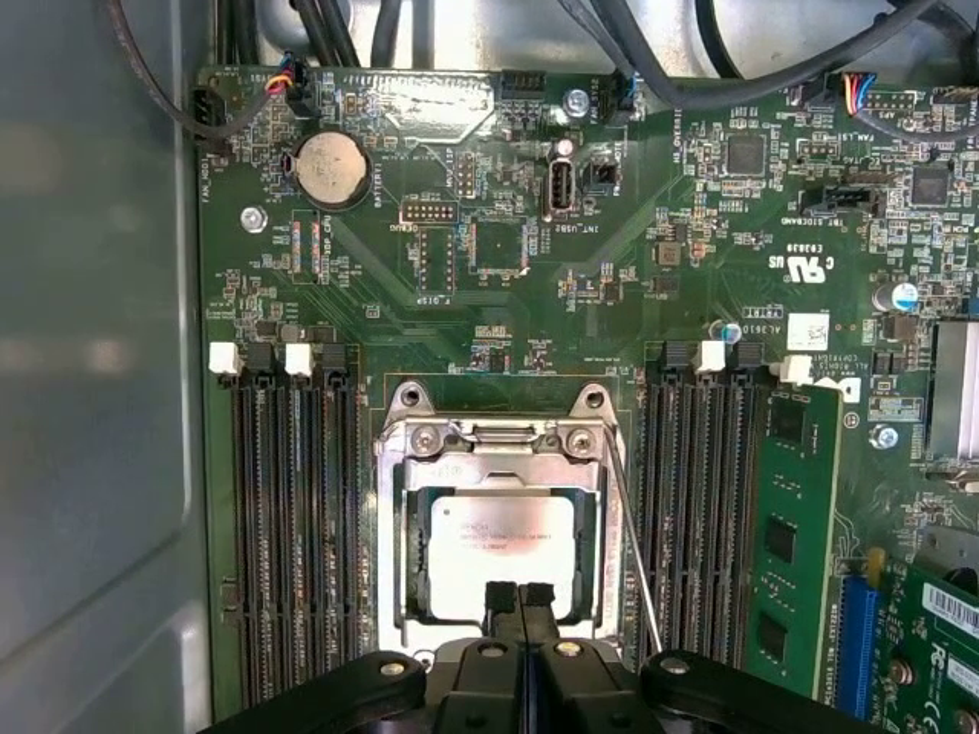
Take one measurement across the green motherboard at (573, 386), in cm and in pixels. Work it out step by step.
Physical size ≈ 22.4 cm
Opposite edges: (206, 395), (931, 378)
Size in the image = sqrt((931 - 206)^2 + (395 - 378)^2) = 725 px
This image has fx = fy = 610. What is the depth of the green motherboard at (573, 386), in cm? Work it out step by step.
Distance from the camera = focal length * physical size / size in the image = 610 * 22.4 / 725 = 18.8 cm
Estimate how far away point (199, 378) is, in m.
0.180
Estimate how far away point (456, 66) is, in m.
0.189
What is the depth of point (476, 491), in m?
0.180
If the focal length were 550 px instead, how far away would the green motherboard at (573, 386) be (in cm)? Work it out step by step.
Distance from the camera = focal length * physical size / size in the image = 550 * 22.4 / 725 = 17.0 cm
